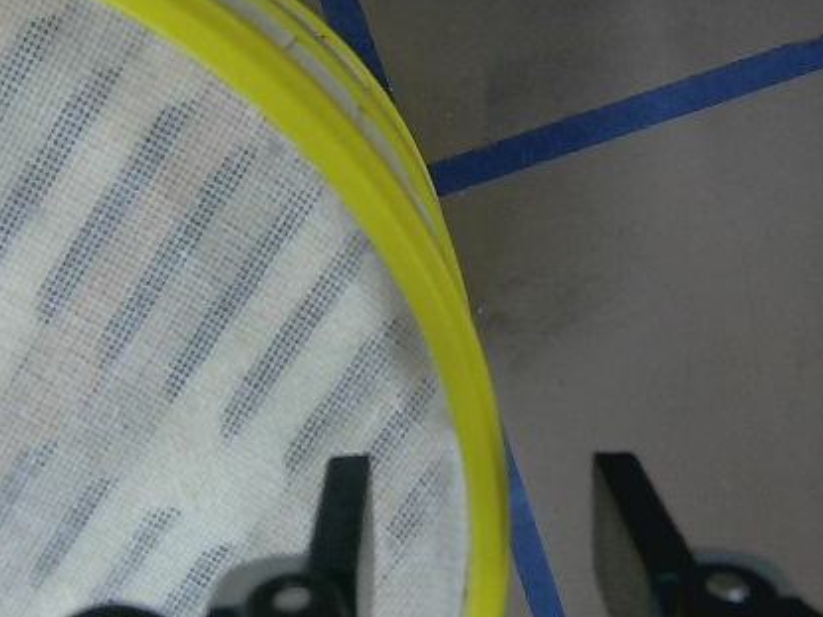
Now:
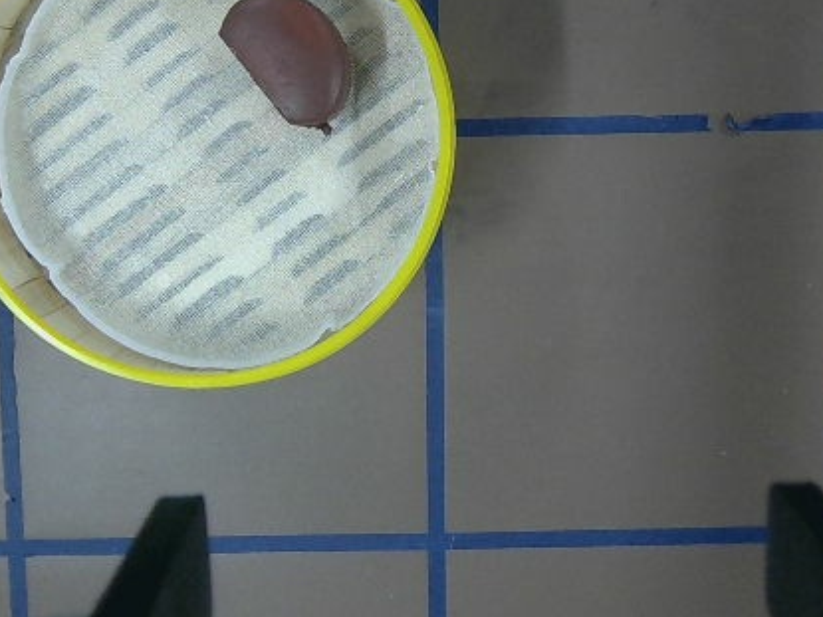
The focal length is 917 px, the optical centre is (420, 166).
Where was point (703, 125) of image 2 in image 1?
out of view
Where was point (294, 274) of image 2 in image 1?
out of view
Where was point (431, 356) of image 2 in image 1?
[527, 573]
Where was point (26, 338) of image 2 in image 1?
out of view
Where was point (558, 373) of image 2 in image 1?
[756, 533]
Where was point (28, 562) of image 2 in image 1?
out of view
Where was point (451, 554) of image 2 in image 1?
out of view
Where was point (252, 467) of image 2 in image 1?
out of view
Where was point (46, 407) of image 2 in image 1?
out of view
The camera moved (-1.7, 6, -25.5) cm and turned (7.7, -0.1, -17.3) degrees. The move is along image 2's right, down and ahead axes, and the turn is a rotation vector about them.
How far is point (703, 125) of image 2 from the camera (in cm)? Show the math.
In image 1: out of view, so can't triangulate
Depth by eye ≈ 51.1 cm
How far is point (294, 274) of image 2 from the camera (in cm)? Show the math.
In image 1: out of view, so can't triangulate
Depth by eye ≈ 42.8 cm
